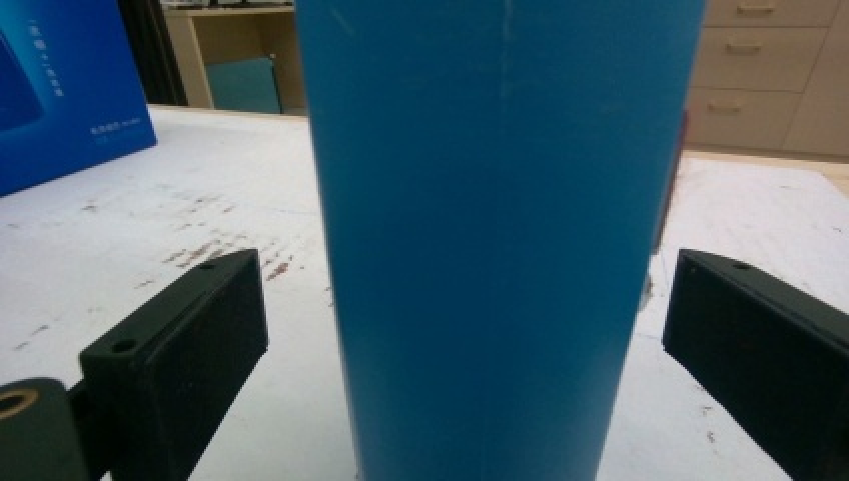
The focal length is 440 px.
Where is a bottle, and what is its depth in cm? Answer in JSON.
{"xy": [501, 231], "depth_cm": 4.2}
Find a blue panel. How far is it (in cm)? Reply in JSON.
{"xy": [61, 91], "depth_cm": 34.7}
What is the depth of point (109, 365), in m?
0.050
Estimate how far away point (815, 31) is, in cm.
183.8
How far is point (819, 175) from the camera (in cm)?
33.4
